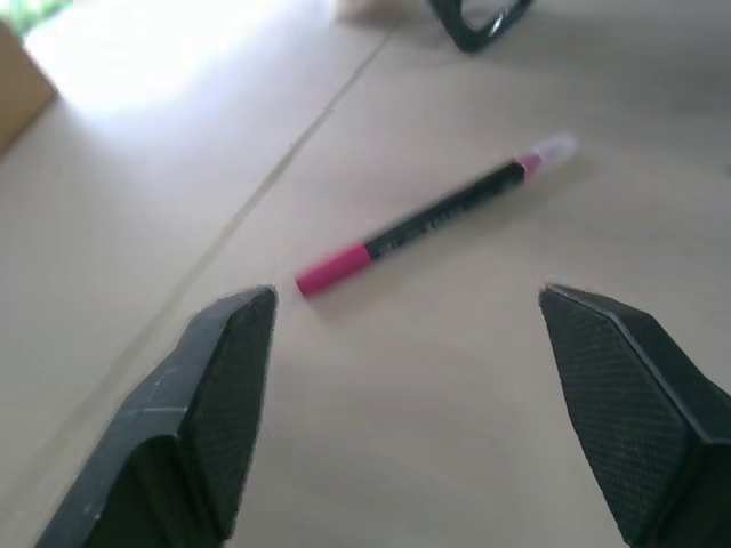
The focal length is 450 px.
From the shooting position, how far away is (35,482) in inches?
6.11

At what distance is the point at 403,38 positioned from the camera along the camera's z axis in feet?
0.939

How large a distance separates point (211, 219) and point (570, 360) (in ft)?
0.591

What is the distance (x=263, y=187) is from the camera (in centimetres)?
22.7

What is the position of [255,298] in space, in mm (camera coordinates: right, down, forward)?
(-22, 4, 89)

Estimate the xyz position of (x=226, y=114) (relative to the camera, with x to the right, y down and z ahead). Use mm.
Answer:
(-84, -98, 270)

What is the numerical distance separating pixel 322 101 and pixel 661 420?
0.805 ft

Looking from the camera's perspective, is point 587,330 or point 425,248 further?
point 425,248

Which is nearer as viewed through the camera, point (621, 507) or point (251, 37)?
point (621, 507)

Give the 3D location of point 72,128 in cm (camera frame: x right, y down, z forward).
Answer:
(-19.5, -9.9, 29.5)

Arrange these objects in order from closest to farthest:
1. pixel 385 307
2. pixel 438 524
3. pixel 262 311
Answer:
pixel 262 311 → pixel 438 524 → pixel 385 307

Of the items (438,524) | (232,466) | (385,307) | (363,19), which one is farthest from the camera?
(363,19)

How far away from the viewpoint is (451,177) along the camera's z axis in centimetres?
20.7

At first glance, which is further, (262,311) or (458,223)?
(458,223)

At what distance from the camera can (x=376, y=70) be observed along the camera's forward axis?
272mm

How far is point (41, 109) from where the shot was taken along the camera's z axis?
0.315 meters

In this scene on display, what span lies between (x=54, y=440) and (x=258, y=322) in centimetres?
13.2

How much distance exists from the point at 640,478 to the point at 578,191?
0.147m

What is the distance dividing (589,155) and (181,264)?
19.0 cm

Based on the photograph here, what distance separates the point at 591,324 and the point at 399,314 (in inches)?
3.72

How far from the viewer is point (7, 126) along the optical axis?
0.287 meters

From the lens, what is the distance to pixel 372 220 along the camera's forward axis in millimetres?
201

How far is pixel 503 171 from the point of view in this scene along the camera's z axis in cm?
19.5
